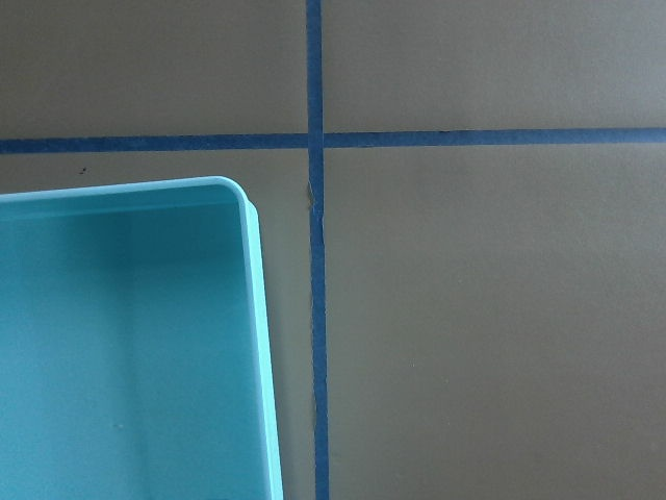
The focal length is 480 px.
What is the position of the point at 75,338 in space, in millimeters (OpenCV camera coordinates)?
(-183, 63, 341)

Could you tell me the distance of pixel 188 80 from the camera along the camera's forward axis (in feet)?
1.083

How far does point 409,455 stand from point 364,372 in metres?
0.072

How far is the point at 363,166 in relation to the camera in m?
0.339

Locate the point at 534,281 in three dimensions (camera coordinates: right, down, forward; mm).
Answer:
(145, 24, 349)

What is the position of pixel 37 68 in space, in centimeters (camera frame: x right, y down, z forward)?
(-20.2, -12.3, 32.6)

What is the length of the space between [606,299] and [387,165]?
7.42 inches

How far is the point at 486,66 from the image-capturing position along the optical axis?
1.099ft

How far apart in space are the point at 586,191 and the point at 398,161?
0.137 metres

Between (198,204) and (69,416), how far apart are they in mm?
179

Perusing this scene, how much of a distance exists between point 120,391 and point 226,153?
186 mm

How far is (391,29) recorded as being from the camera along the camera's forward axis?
1.086 feet

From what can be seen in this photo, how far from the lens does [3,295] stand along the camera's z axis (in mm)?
337

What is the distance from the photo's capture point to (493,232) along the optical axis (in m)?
0.345

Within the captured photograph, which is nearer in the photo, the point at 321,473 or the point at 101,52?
the point at 101,52

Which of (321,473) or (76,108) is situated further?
(321,473)

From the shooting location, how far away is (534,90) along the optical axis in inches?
13.28

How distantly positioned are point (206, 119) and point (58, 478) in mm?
281

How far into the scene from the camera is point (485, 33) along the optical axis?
0.333 m

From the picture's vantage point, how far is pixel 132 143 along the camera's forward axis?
1.092ft
